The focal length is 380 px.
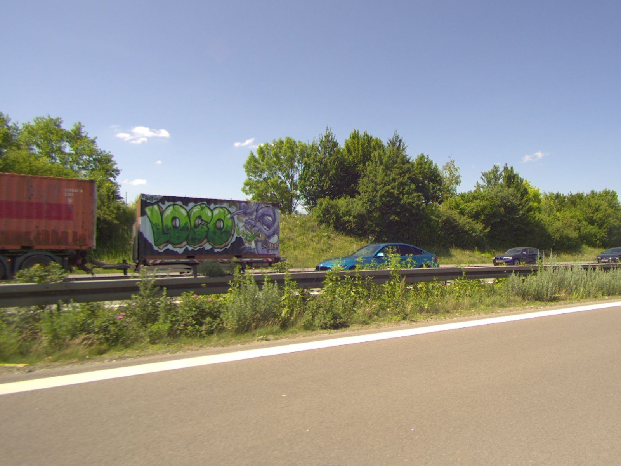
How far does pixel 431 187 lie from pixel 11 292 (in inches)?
1769

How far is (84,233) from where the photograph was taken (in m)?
15.2

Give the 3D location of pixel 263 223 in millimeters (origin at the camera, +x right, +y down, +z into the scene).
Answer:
(-2196, -455, 18427)

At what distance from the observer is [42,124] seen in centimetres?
3249

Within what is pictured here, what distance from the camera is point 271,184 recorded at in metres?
43.0

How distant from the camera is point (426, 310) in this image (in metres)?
7.44

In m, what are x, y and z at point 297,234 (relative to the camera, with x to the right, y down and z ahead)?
(-0.62, 0.08, 19.17)

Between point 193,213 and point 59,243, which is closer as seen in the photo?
point 59,243

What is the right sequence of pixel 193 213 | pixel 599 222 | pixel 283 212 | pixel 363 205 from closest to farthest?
pixel 193 213, pixel 283 212, pixel 363 205, pixel 599 222

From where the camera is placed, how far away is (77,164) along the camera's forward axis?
104 feet

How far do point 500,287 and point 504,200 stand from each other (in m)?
38.5

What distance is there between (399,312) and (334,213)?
29675 mm

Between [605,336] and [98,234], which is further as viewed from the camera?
[98,234]

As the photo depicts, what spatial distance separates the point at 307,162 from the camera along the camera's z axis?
39273mm

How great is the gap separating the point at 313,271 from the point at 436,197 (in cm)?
4485

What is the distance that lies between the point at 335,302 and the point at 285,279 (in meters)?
1.00

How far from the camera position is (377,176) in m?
36.1

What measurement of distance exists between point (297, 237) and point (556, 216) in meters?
49.7

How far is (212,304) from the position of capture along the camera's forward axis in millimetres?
6273

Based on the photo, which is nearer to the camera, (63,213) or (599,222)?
(63,213)

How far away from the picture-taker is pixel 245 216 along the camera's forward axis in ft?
59.3

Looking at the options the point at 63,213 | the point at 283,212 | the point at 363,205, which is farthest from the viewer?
the point at 363,205

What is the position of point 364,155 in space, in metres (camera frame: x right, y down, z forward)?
(6.01, -8.29, 42.07)
